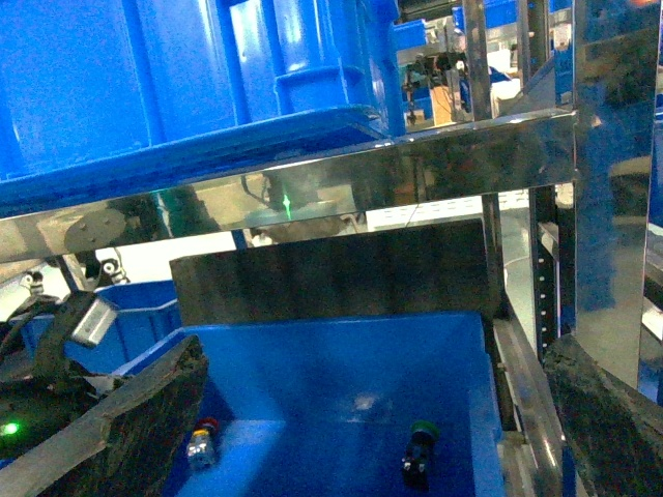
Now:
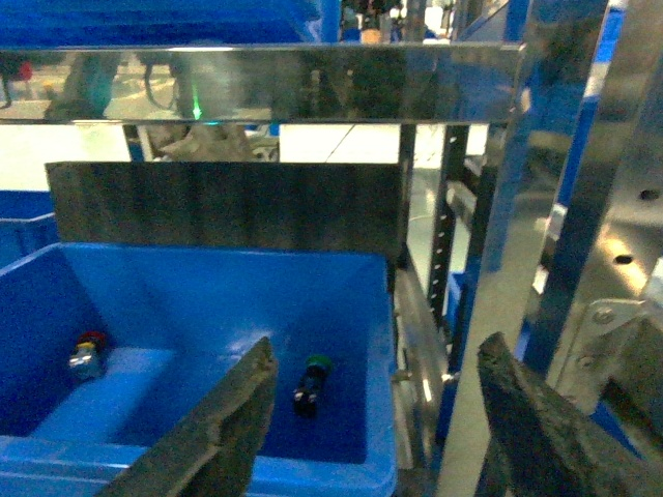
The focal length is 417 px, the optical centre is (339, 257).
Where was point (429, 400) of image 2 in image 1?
[553, 466]
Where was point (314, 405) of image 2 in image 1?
[424, 475]
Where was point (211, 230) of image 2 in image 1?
[308, 303]
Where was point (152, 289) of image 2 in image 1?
[261, 363]
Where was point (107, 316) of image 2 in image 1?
[224, 391]
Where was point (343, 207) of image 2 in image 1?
[430, 268]
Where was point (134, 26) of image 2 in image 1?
[232, 155]
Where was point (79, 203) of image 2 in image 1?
[196, 291]
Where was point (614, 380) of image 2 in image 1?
out of view
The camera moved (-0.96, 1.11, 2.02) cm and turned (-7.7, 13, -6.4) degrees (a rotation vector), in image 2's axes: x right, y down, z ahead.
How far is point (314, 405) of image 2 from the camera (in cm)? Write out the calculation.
Same point in image 1: (424, 475)
Lens distortion: small
Without the rotation = (424, 475) rotated by (7.7, -13, 6.4) degrees = (306, 408)
Shift in x = 306 − 314 = -8 px, too small to triangulate
Depth ≈ 48.1 cm
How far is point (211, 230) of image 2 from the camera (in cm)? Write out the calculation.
Same point in image 1: (308, 303)
Lens distortion: small
Without the rotation = (308, 303) rotated by (7.7, -13, 6.4) degrees = (208, 238)
Shift in y = 238 − 230 = 8 px, too small to triangulate
Depth ≈ 56.4 cm
